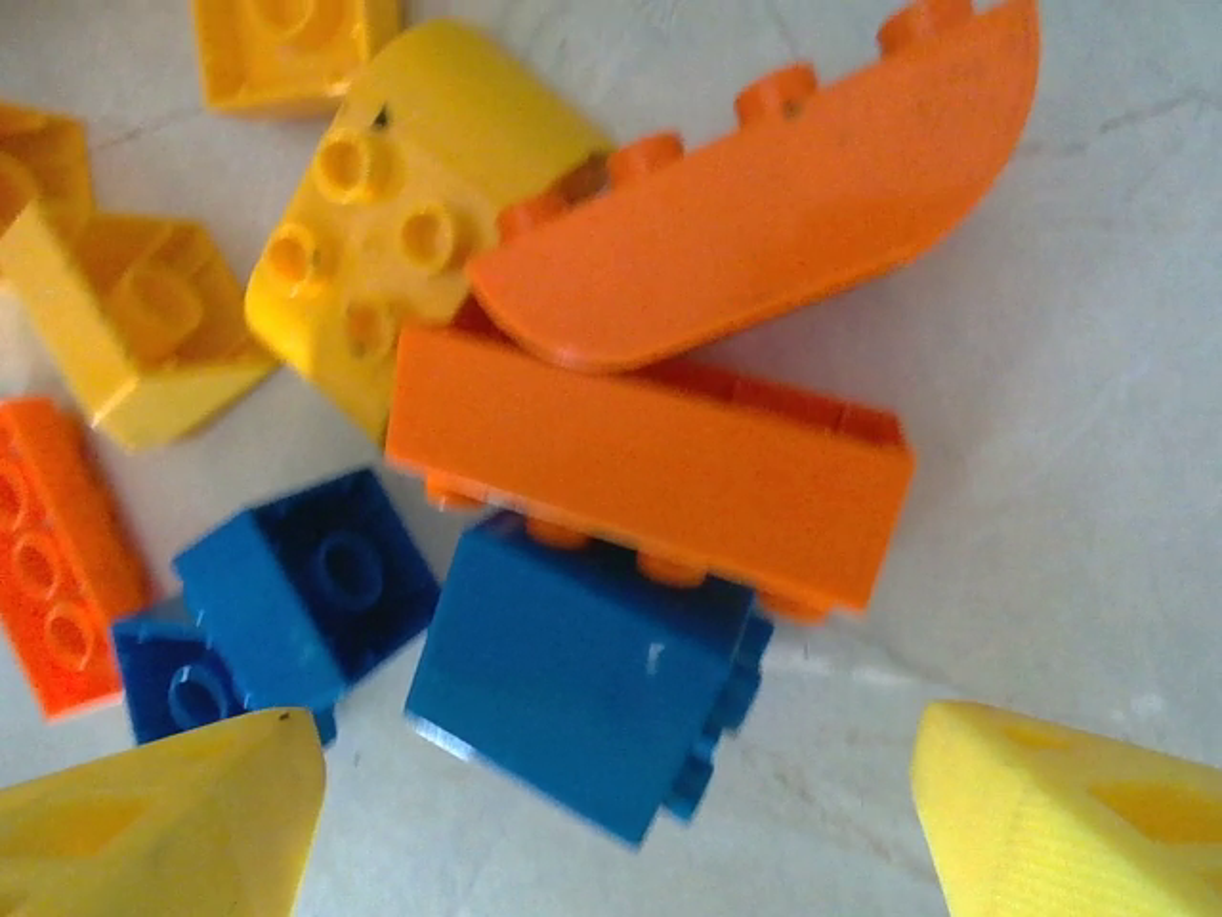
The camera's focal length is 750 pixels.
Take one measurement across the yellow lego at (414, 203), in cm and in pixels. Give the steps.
Actual span ≈ 5.8 cm
Opposite edges: (284, 359), (526, 70)
Apparent span = √((526 - 284)² + (359 - 70)²) = 377 px
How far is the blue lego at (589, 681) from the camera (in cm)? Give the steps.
Actual span ≈ 4.3 cm
Opposite edges: (430, 627), (732, 730)
Apparent span = √((732 - 430)² + (730 - 627)²) = 319 px
Distance = focal length · actual span / apparent span = 750 · 4.3 / 319 = 10.1 cm
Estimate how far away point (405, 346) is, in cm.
9.6
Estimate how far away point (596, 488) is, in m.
0.091
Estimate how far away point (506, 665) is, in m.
0.100
